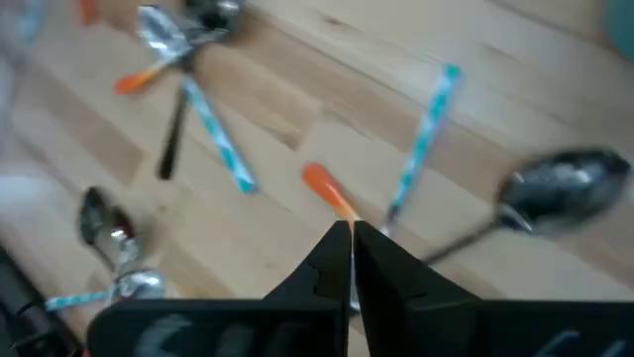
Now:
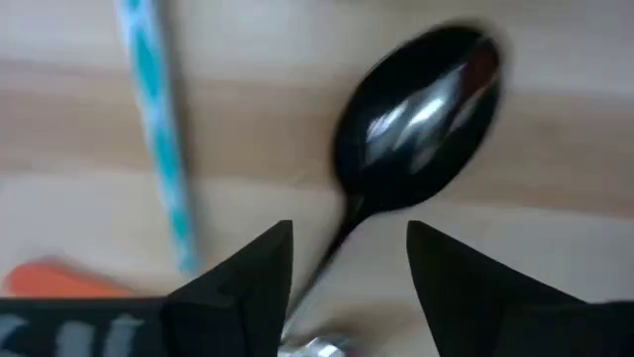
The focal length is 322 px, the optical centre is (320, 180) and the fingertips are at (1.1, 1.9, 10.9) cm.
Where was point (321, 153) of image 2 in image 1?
[494, 181]
